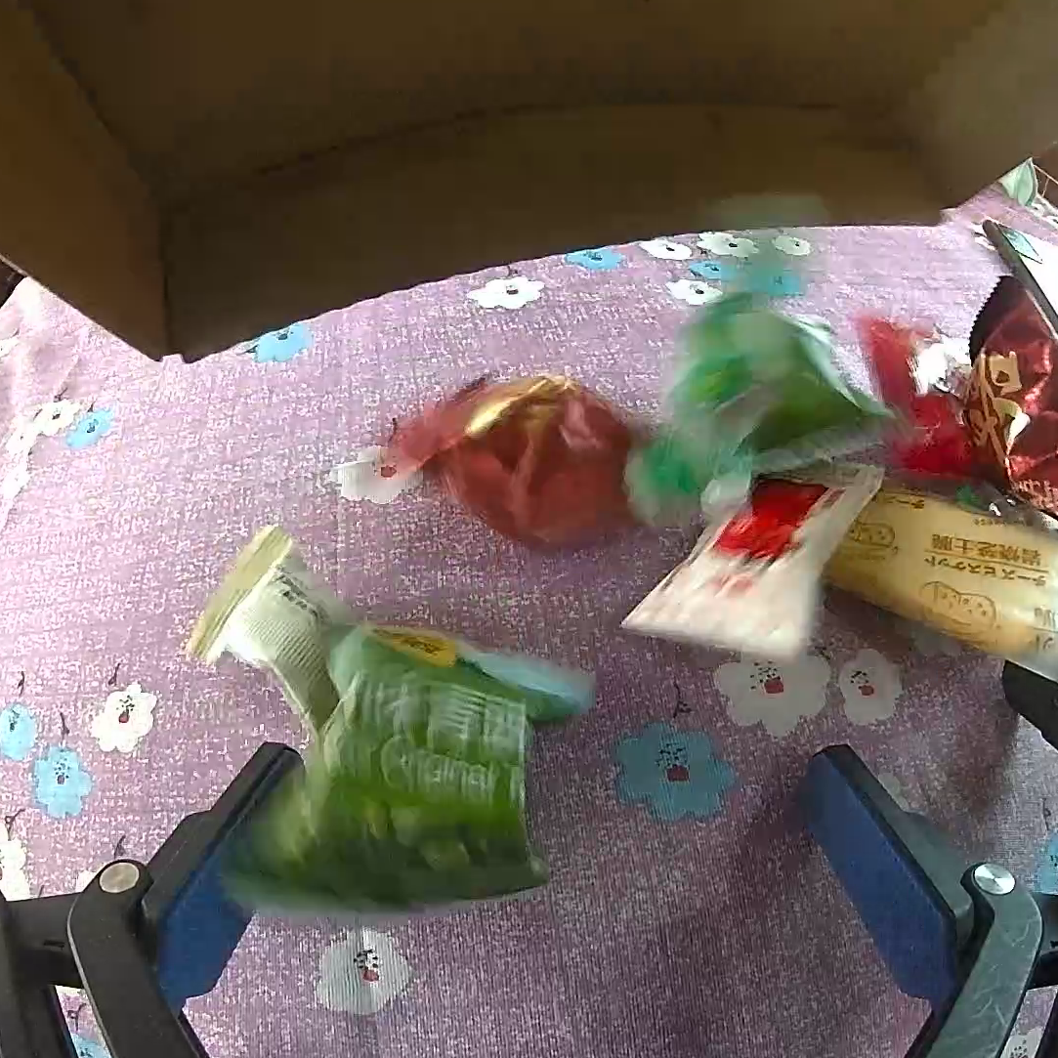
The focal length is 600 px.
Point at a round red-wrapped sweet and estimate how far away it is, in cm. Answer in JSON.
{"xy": [536, 459], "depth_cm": 13.2}
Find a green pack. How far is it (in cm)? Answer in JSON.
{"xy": [419, 772], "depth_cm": 8.3}
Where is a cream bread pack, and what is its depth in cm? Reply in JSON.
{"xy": [966, 576], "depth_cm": 10.9}
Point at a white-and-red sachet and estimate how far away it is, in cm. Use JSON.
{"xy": [751, 576], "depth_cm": 11.5}
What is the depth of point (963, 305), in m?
0.219
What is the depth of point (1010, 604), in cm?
9.9
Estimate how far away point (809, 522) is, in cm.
12.0
